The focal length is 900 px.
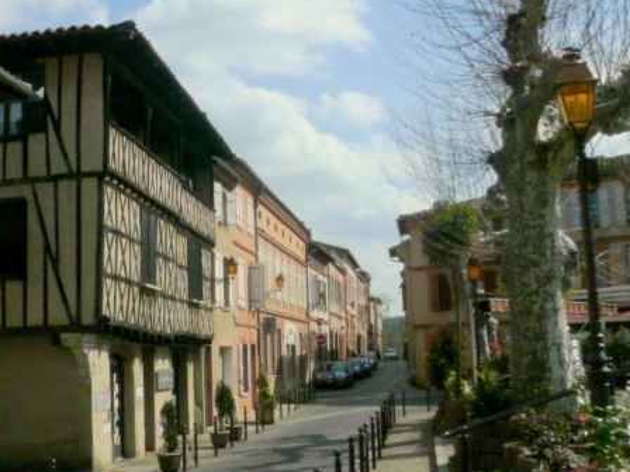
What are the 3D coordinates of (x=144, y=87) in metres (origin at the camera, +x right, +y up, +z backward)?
(-3.91, 3.40, -20.36)

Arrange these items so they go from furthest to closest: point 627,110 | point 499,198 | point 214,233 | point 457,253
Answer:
point 214,233 → point 457,253 → point 499,198 → point 627,110

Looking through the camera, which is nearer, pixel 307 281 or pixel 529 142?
pixel 529 142

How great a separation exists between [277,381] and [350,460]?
89.2 feet

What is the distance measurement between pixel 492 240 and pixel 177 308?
333 inches

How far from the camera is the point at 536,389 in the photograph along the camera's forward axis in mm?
11393

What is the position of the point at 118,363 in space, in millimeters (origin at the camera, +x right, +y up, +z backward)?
(-4461, -2897, -20173)

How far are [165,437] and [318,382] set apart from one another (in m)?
29.0

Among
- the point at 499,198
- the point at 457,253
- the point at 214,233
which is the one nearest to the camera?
the point at 499,198

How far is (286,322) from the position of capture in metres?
42.0

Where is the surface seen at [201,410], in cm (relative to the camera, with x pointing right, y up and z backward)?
(-333, -515, -2621)

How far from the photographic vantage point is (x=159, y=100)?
21478 mm

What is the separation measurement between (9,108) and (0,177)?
1443 millimetres

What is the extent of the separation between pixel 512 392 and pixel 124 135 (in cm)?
987

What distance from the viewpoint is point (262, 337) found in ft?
120

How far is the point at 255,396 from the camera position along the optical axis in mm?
33438

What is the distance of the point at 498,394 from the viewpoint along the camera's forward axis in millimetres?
13717

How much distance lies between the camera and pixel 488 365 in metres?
19.2

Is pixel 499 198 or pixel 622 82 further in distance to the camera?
pixel 499 198

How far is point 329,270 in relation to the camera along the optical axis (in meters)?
60.1

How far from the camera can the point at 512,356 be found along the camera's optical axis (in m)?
11.7

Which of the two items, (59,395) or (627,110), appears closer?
(627,110)

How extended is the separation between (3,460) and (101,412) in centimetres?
225
